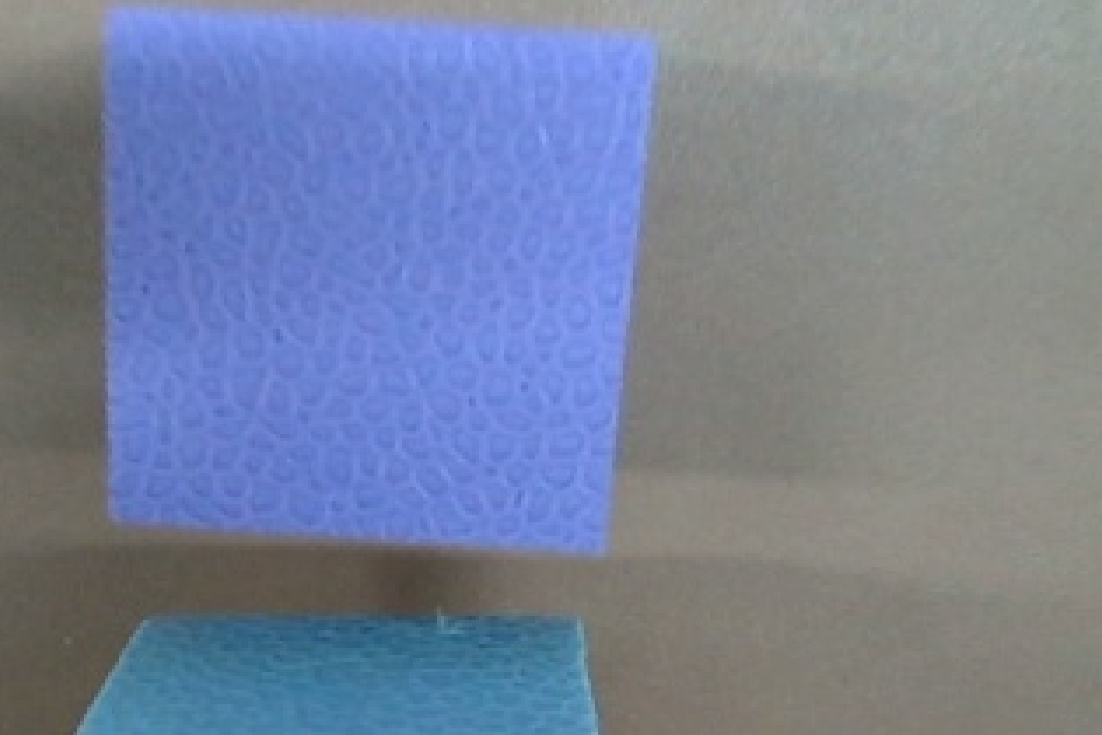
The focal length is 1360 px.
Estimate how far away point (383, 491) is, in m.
0.156
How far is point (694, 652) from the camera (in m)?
0.224
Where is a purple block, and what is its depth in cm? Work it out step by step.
Location: (372, 225)
Edge pixels: (109, 264), (632, 295)
Apparent size = √((632 - 109)² + (295 - 264)²) = 524 px
Real size ≈ 5.8 cm
Distance from the camera = focal length · real size / apparent size = 1360 · 5.8 / 524 = 15.1 cm
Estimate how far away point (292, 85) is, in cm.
14.3
